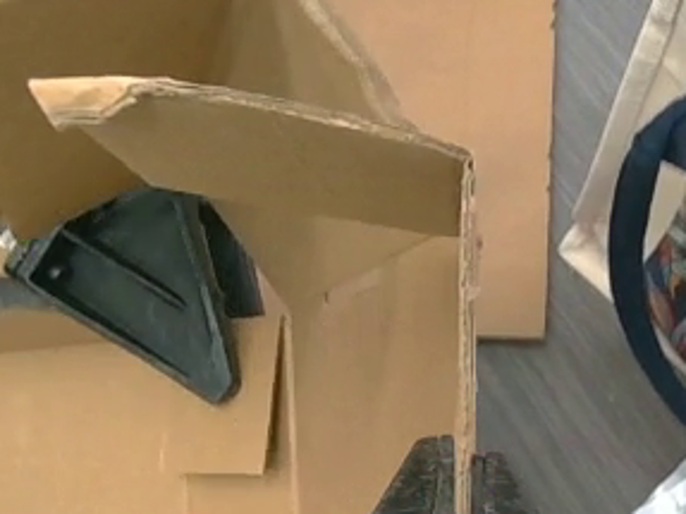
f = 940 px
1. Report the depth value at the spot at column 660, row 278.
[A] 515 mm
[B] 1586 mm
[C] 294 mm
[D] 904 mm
A
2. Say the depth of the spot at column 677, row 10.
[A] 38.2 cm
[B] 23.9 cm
A
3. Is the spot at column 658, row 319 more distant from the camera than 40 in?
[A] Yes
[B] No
B
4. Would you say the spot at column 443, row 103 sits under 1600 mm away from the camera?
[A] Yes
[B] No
A
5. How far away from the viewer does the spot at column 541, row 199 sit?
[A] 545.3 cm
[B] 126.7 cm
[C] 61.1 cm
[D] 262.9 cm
C
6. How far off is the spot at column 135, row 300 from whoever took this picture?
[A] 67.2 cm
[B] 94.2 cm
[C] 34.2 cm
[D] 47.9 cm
C
